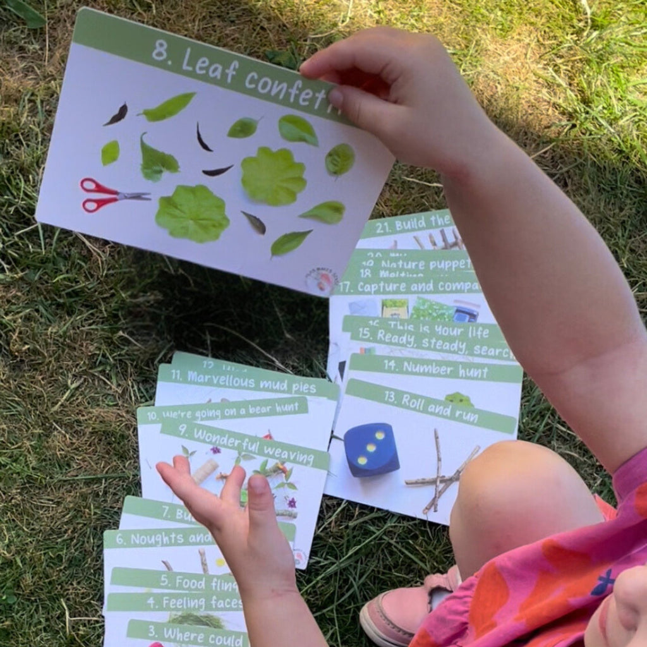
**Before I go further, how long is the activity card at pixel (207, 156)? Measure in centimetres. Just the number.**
16.3

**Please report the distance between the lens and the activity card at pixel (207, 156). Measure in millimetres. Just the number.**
532

